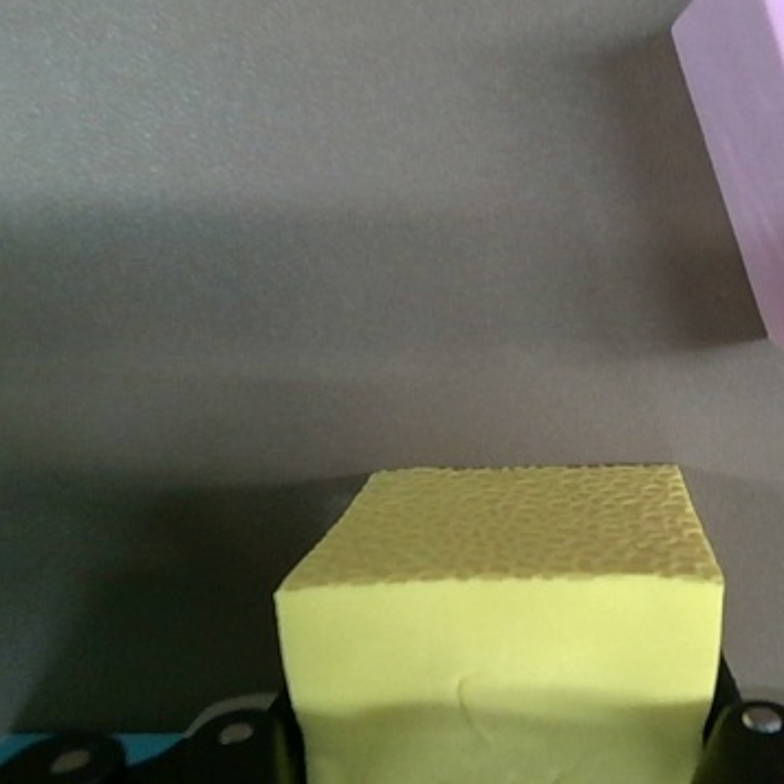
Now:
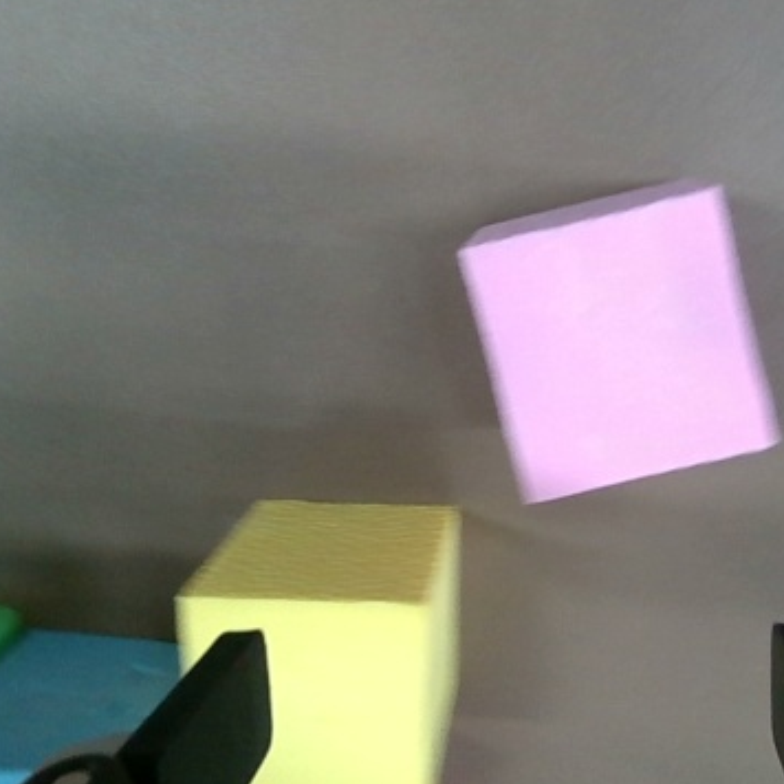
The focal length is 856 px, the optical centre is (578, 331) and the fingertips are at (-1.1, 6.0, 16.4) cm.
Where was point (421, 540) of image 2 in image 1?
[651, 502]
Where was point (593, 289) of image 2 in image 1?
out of view
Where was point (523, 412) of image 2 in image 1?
out of view
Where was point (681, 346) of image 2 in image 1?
out of view
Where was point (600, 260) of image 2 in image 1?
out of view
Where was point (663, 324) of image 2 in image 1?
out of view
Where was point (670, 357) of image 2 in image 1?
out of view
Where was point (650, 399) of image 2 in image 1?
out of view
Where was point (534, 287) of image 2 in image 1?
out of view
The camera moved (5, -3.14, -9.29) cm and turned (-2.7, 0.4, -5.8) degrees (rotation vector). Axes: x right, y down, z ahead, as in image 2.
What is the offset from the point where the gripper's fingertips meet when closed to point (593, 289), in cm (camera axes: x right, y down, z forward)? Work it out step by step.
Same point in image 1: out of view, so can't triangulate
Depth by eye ≈ 19.5 cm
Right of the camera = (x - centre x) · depth / focal length = (593 - 578) · 19.5 / 856 = 0.3 cm
Down from the camera = (y - centre y) · depth / focal length = (289 - 331) · 19.5 / 856 = -1.0 cm
Offset = (right, down, depth) - fingertips = (0.3, -1.0, 19.5) - (-1.1, 6.0, 16.4) = (1.4, -7.0, 3.1) cm
Between the fingers? no
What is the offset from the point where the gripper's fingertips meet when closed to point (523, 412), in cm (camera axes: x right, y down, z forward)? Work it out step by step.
Same point in image 1: out of view, so can't triangulate
Depth by eye ≈ 20.0 cm
Right of the camera = (x - centre x) · depth / focal length = (523 - 578) · 20.0 / 856 = -1.3 cm
Down from the camera = (y - centre y) · depth / focal length = (412 - 331) · 20.0 / 856 = 1.9 cm
Offset = (right, down, depth) - fingertips = (-1.3, 1.9, 20.0) - (-1.1, 6.0, 16.4) = (-0.2, -4.1, 3.6) cm
Between the fingers? no
